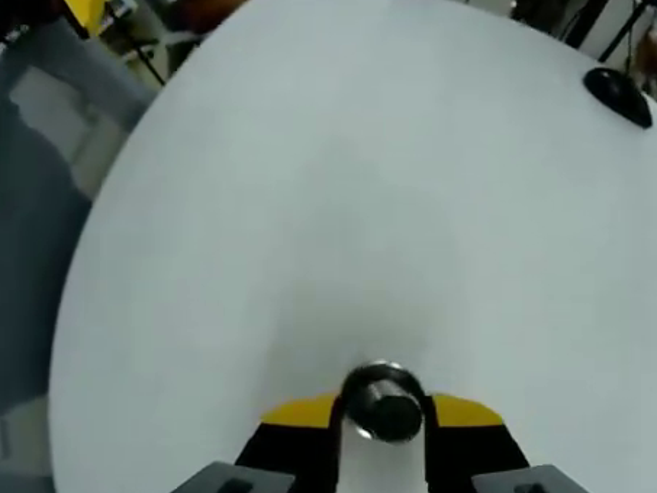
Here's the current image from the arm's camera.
Which one is farther, camera-wise: point (157, 445) or point (427, 73)? Tell me briefly. Answer: point (427, 73)
Which of the two, the washer at (360, 389) or point (312, 199), is further from the camera? Tell me briefly. Answer: Point (312, 199), I'd say.
distance camera point (370, 273)
Use centimeters. Tell me briefly. Answer: Maybe 16.5 centimetres.
